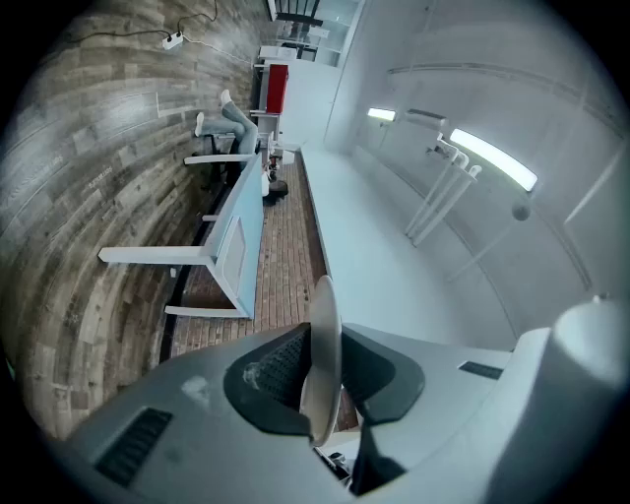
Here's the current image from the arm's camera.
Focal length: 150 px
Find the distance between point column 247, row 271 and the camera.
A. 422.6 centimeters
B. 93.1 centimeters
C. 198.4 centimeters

B.

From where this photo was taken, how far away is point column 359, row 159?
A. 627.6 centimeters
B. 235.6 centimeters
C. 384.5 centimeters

C.

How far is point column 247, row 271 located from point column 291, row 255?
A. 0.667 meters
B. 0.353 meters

A.

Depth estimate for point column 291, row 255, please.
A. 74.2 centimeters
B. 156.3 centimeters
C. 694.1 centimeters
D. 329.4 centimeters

B.

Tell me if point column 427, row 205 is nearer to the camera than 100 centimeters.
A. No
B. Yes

A.

